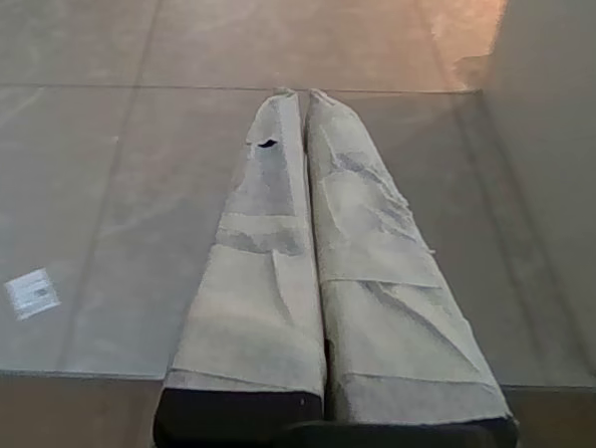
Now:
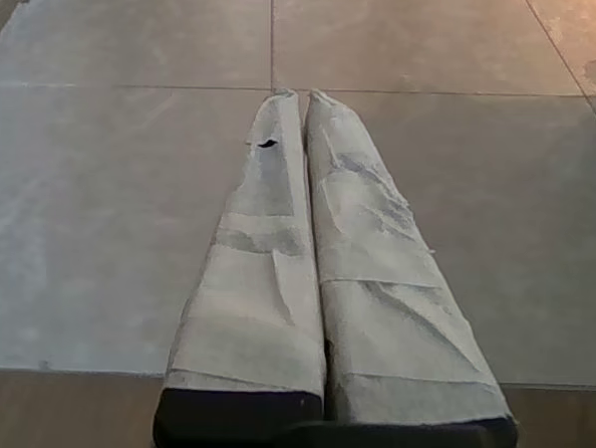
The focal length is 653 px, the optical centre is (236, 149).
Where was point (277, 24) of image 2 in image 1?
[160, 22]
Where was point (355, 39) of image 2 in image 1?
[234, 37]
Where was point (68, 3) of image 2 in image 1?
out of view
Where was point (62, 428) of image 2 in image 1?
out of view
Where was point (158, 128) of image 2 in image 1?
[13, 125]
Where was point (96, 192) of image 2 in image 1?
out of view
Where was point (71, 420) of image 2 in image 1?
out of view
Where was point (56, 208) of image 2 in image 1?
out of view
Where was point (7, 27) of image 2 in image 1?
out of view
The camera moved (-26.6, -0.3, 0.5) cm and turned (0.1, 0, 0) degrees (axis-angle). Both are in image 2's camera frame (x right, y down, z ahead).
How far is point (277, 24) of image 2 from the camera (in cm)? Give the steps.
Same point in image 1: (160, 22)
Lens distortion: small
Corrected for the turn = (160, 22) rotated by (-0.1, 0, 0) degrees = (160, 23)
Disparity in x = 160 - 277 = -117 px
Pixels from centre = 160 - 236 = -76 px
Depth = (focal length * move right - pixels from centre * move ahead) / disparity = (653 * (-26.6) - (-76) * 0.5) / (-117) = (-17369.8 - (-38)) / (-117) = -17331.8 / (-117) = 148.1 cm
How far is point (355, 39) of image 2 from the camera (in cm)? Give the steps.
Same point in image 1: (234, 37)
Lens distortion: small
Corrected for the turn = (234, 37) rotated by (-0.1, 0, 0) degrees = (234, 38)
Disparity in x = 234 - 355 = -121 px
Pixels from centre = 234 - 236 = -2 px
Depth = (focal length * move right - pixels from centre * move ahead) / disparity = (653 * (-26.6) - (-2) * 0.5) / (-121) = (-17369.8 - (-1)) / (-121) = -17368.8 / (-121) = 143.5 cm
